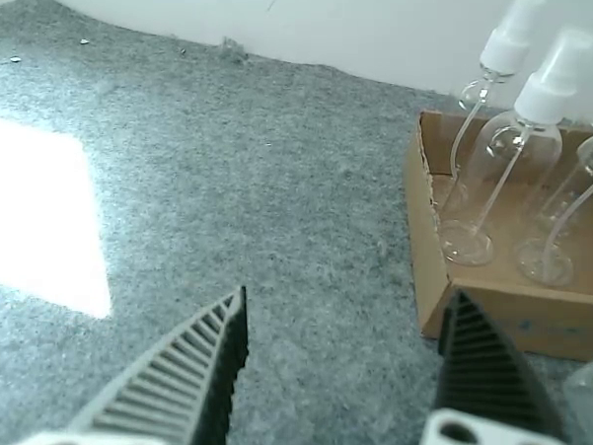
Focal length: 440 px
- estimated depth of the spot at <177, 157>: 0.35 m.
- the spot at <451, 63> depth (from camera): 0.44 m.
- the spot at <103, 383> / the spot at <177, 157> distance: 0.18 m.
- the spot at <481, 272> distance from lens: 0.29 m.
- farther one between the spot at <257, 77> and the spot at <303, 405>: The spot at <257, 77>.
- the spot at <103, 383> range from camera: 0.22 m.
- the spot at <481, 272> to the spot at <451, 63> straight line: 0.24 m.
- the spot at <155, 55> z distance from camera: 0.46 m.
